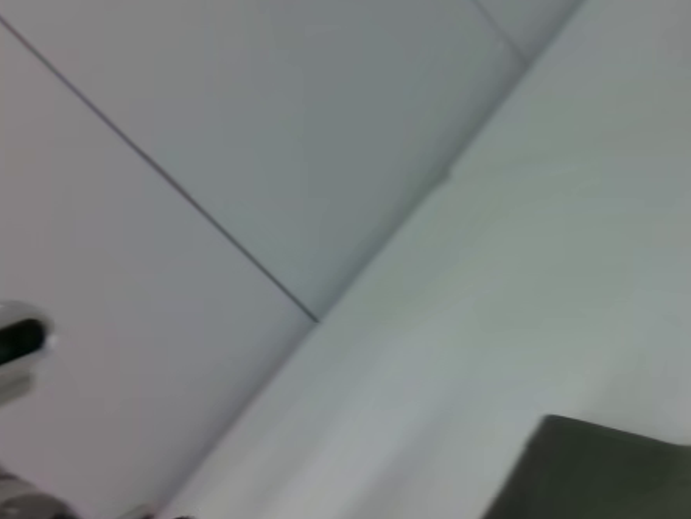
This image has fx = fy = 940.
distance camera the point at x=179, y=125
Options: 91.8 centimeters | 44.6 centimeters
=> 91.8 centimeters
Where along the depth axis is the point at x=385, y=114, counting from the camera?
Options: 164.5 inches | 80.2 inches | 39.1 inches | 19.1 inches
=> 39.1 inches
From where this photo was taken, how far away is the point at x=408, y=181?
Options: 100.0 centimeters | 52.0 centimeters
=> 100.0 centimeters
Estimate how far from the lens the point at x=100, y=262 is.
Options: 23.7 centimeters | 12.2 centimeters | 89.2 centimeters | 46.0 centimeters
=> 89.2 centimeters
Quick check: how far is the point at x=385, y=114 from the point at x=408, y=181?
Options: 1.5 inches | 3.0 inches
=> 3.0 inches
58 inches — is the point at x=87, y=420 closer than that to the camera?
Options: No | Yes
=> Yes
